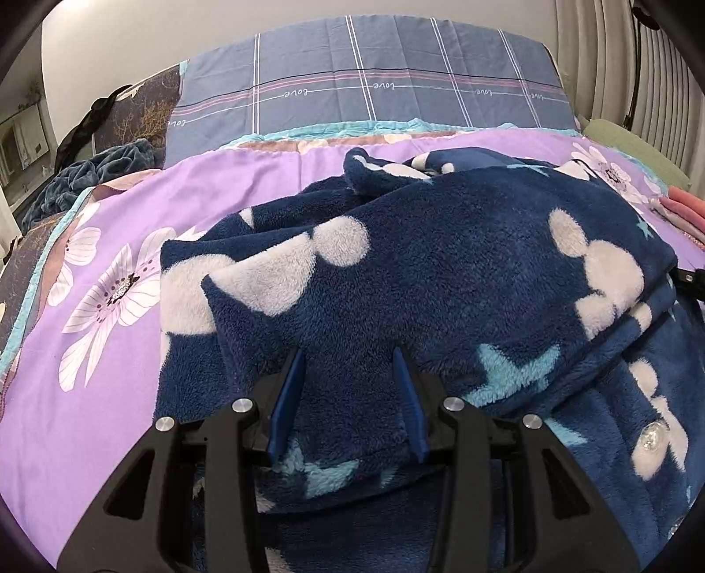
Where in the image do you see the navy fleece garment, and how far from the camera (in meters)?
[440, 272], 0.112 meters

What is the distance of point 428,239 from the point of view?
0.393ft

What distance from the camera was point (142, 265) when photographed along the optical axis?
0.833 ft

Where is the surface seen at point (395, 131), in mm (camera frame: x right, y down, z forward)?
(112, -385, 593)

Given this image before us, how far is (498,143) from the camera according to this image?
1.331ft

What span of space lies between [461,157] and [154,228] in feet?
1.329

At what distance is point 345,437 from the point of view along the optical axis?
0.283 feet

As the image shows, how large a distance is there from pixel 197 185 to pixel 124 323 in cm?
30.2

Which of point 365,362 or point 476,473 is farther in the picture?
point 365,362

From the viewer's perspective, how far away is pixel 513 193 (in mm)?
125

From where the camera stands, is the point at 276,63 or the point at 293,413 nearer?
the point at 293,413

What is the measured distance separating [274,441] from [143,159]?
0.921 metres

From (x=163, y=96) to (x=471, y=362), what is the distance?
1090mm

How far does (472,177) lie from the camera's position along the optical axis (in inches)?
5.24

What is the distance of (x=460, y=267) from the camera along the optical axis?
0.366 feet

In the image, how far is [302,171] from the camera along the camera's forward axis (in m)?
0.461

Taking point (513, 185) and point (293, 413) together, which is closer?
point (293, 413)

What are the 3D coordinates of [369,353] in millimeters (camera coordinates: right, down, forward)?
(7, 26, 102)
